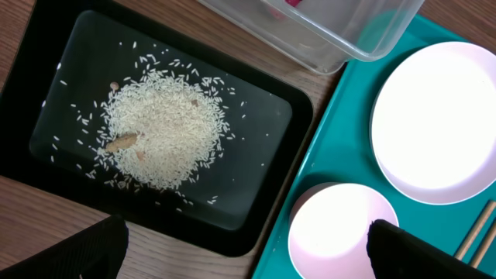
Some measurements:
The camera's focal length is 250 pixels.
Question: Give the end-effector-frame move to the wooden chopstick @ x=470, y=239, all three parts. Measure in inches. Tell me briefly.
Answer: The fingertips need to go 11.4in to the right, 7.4in down and 6.5in forward.

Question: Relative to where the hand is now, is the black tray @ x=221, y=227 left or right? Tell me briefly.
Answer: Left for the black tray @ x=221, y=227.

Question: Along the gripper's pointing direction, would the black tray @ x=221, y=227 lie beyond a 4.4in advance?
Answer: yep

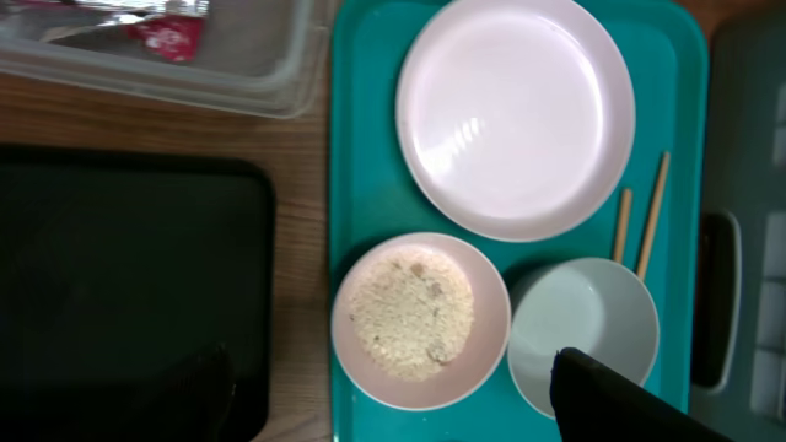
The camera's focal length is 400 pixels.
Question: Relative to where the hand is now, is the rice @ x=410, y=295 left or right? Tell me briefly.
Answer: Right for the rice @ x=410, y=295.

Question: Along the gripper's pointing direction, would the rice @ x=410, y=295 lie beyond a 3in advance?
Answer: yep

